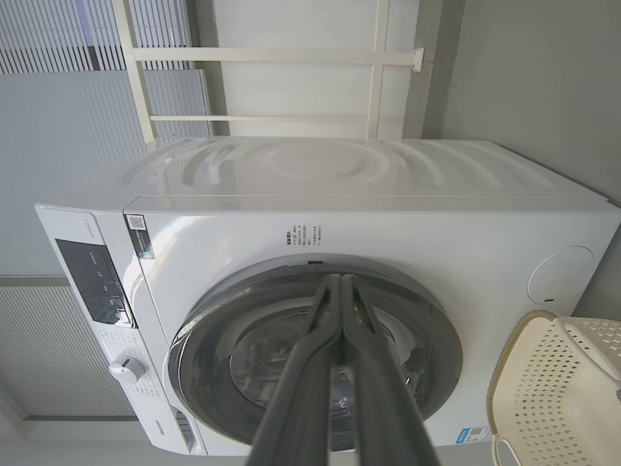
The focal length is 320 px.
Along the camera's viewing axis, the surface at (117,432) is 75 in out.
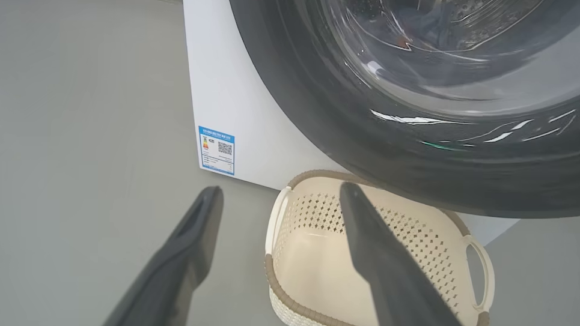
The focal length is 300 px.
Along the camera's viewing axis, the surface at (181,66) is 29 in out.
